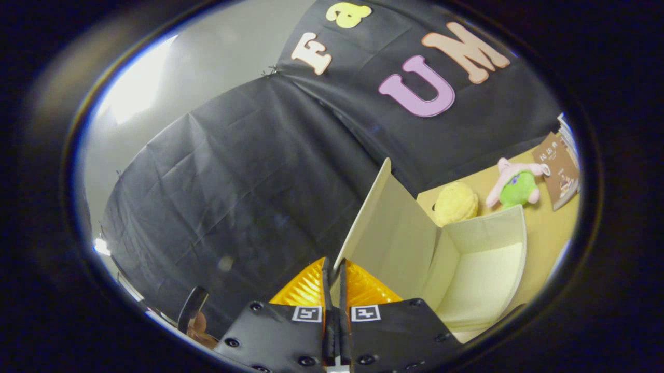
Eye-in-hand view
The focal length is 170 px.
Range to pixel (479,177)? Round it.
52 centimeters

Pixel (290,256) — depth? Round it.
64 centimeters

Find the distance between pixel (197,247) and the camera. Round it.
50 centimeters

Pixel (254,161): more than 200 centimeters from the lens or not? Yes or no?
no

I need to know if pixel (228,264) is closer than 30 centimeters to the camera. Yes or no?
no

